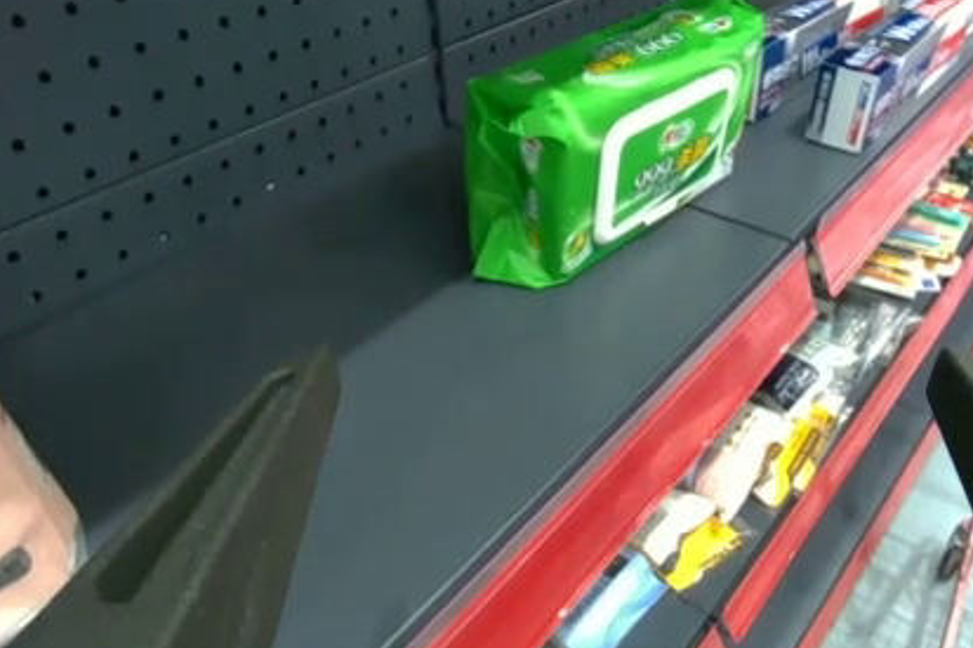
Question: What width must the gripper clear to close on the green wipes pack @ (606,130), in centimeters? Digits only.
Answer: 10.8

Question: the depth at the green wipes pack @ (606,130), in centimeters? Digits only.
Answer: 38.5

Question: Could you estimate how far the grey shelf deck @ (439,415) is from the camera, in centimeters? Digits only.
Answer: 36.5

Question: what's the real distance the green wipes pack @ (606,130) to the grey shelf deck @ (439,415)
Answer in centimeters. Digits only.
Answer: 16.3

